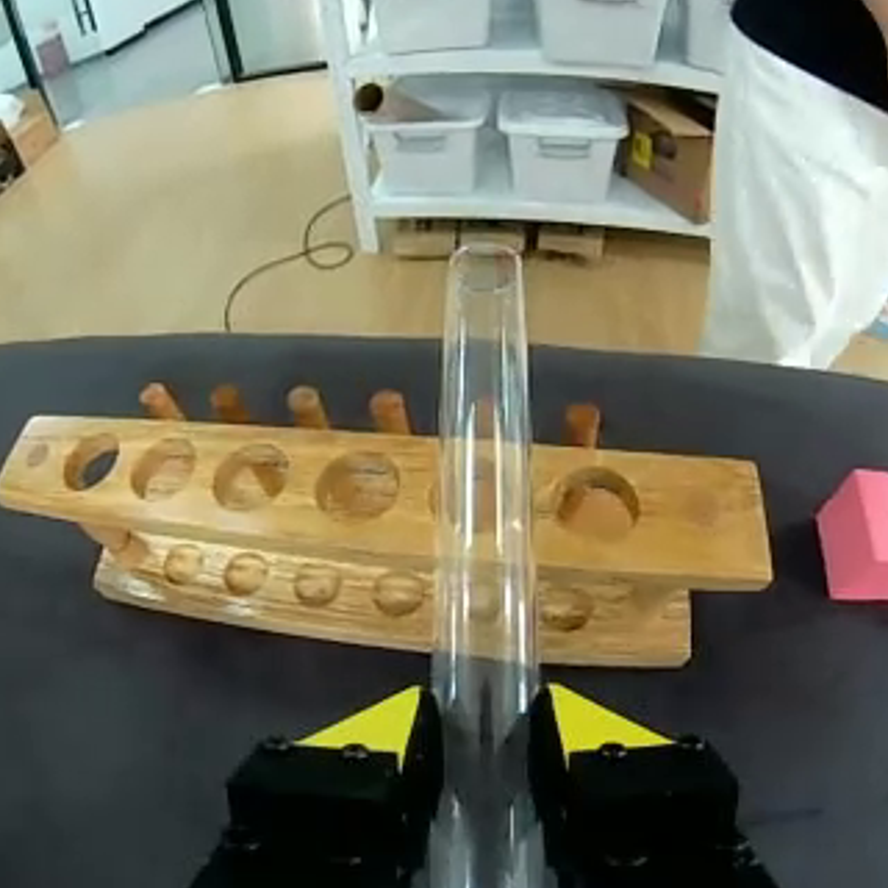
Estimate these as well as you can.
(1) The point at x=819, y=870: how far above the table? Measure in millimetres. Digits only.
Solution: 0
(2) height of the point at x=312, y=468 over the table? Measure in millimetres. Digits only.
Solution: 84
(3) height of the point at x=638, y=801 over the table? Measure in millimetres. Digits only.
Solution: 127
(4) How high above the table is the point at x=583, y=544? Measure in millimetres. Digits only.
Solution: 84
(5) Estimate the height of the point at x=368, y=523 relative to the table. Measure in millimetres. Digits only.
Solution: 84
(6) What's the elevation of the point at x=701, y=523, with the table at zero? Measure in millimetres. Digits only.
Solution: 86
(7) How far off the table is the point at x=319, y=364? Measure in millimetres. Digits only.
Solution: 0
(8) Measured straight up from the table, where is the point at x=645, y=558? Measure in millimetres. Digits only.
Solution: 85
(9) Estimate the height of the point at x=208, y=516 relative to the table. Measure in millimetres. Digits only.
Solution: 84
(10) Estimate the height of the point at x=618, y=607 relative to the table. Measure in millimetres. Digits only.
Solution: 20
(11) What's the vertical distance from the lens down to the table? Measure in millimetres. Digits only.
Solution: 209
